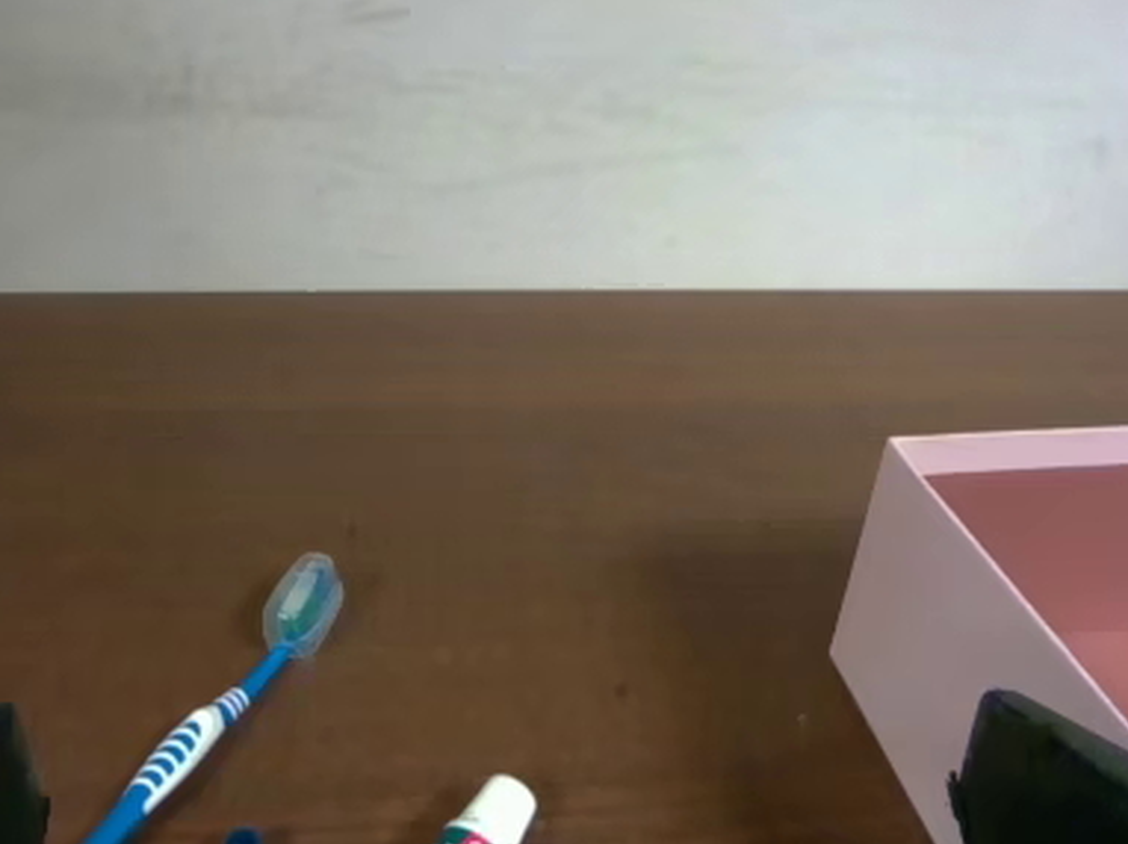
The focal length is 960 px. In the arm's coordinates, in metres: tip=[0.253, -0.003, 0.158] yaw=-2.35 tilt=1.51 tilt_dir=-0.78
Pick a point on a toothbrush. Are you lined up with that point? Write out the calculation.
Toothbrush: at (196, 742)
Spot straight below the gripper: below the picture
Error right in the picture ~ -0.090 m
Error up in the picture ~ 0.136 m
Picture right, in the arm's axes = (cos(yaw), sin(yaw)) = (cos(-2.35), sin(-2.35)) = (-0.703, -0.711)
Picture up, in the arm's axes = (-sin(yaw), cos(yaw)) = (0.711, -0.703)
Move = error right * picture right + error up * picture up = -0.090 * (-0.703, -0.711) + 0.136 * (0.711, -0.703) = (0.160, -0.032) m
Goal = tip + move = (0.253, -0.003) + (0.160, -0.032) = (0.413, -0.035) m
Length of the move = sqrt(0.160**2 + (-0.032)**2) = 0.163 m
Lined up (within 0.02 m)? 0.163 >= 0.02, so no
